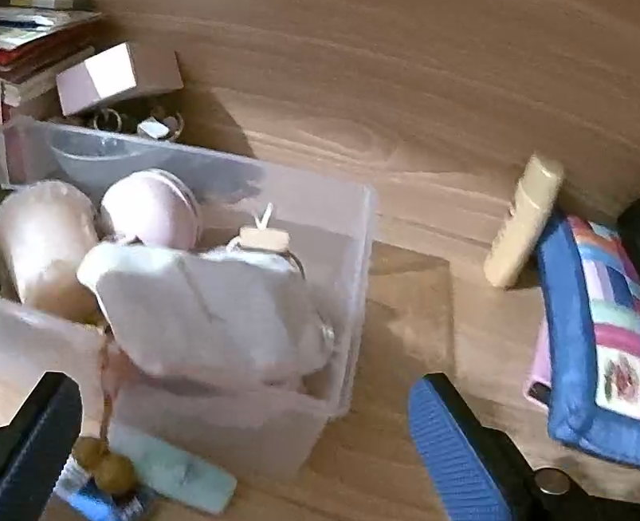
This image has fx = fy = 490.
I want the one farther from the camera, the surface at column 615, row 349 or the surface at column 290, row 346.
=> The farther one is the surface at column 615, row 349.
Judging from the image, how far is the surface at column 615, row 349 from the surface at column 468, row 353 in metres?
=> Just about 0.10 metres.
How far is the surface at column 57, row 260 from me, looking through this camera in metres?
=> Maybe 0.23 metres.
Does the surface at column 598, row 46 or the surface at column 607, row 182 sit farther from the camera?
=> The surface at column 607, row 182, by depth.
